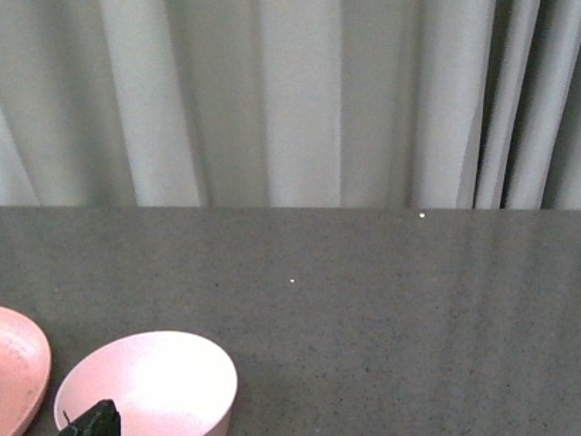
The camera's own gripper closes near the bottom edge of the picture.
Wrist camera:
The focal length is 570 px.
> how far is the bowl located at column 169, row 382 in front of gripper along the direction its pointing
around 267 millimeters
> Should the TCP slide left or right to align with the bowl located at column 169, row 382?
left
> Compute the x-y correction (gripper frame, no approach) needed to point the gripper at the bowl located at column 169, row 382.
left: 115 millimeters; down: 212 millimeters
